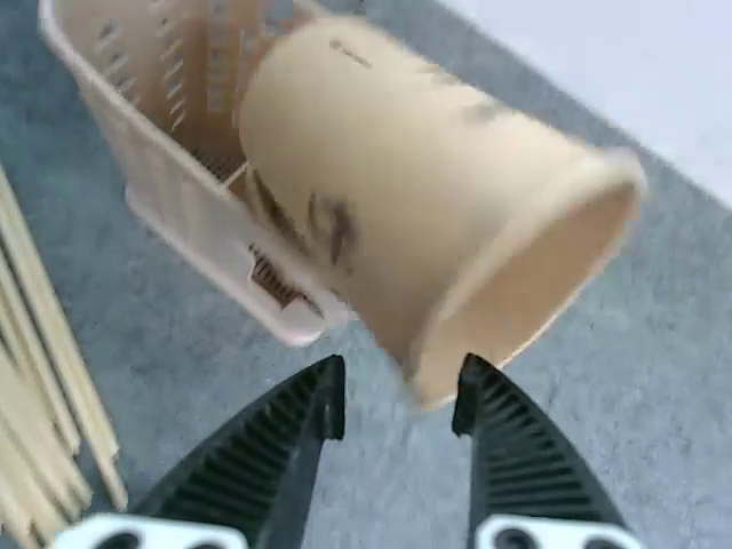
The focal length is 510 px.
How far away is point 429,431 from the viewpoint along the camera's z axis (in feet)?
1.085

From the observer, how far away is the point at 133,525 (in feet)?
0.235

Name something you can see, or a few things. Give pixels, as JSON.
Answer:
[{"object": "basket", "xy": [149, 149]}]

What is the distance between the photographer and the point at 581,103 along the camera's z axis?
42.5cm

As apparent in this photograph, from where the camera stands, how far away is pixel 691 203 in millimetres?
443

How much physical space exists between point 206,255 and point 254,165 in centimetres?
14.7

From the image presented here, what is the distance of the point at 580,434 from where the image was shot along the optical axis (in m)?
0.365

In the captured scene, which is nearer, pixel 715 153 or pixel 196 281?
pixel 196 281

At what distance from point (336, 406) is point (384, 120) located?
0.067m

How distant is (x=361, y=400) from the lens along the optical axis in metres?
0.321

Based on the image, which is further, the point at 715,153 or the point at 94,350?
the point at 715,153

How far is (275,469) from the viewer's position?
0.297ft

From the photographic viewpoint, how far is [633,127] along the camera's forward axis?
42.7 centimetres

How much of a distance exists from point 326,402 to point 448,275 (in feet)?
0.135

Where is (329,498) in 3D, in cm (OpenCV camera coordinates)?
(-2.9, 13.1, 30.4)

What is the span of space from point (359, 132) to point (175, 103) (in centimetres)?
19.0

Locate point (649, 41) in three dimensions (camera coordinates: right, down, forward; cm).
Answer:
(18.5, -16.1, 35.6)

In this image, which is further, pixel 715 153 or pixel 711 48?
pixel 715 153
